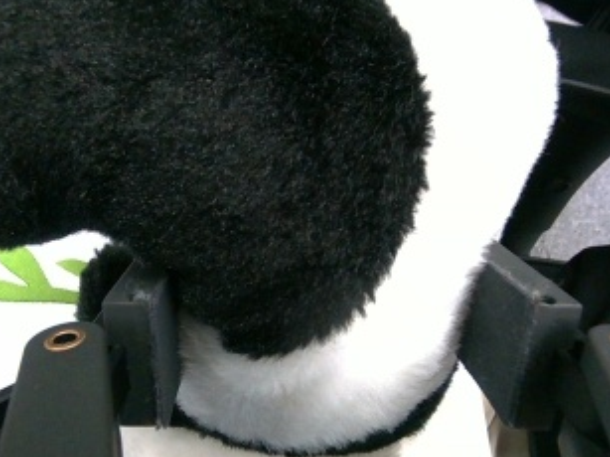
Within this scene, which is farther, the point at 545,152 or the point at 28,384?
the point at 545,152

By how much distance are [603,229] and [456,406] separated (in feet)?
3.74

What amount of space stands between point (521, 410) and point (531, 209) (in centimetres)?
51.2

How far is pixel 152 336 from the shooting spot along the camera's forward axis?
7.2 centimetres

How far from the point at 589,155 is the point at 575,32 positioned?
0.391 feet

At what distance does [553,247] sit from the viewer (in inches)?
43.96

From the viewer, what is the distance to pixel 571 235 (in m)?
1.14

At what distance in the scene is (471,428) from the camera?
24.9 cm

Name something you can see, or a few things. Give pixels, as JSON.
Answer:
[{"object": "plush", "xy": [257, 187]}]

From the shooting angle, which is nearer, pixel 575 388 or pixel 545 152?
pixel 575 388

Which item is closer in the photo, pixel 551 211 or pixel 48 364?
pixel 48 364

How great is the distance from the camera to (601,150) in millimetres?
424

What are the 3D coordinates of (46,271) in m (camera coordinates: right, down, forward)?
(-0.164, 0.027, 0.264)

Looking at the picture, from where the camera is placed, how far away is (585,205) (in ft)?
3.90

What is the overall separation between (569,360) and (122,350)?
7.0cm

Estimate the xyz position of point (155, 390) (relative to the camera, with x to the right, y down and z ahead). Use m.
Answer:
(-0.026, 0.029, 0.074)

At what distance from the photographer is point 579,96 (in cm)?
35.5

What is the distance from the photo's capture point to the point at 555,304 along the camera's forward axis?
66 mm
